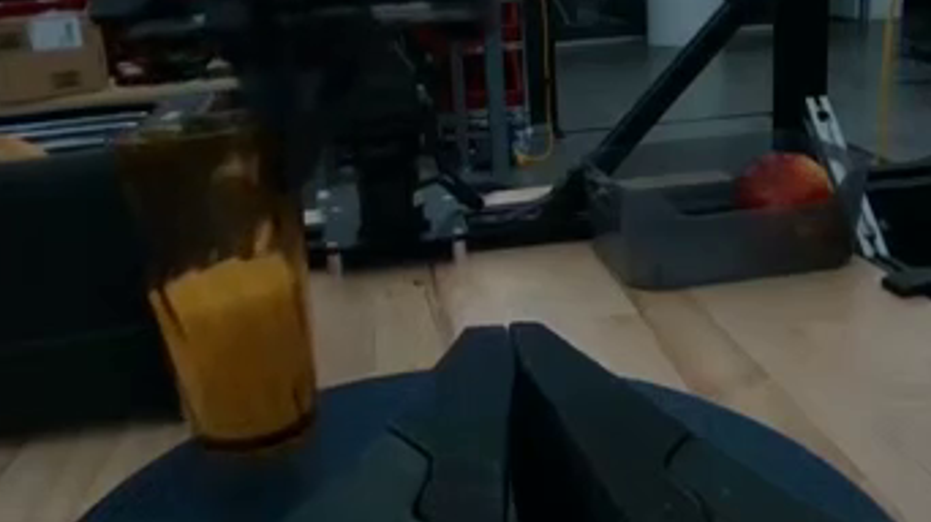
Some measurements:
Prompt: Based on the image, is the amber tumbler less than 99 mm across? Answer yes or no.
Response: yes

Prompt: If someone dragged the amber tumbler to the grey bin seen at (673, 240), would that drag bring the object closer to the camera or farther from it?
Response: farther

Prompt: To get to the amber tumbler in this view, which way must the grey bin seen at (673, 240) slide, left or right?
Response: left

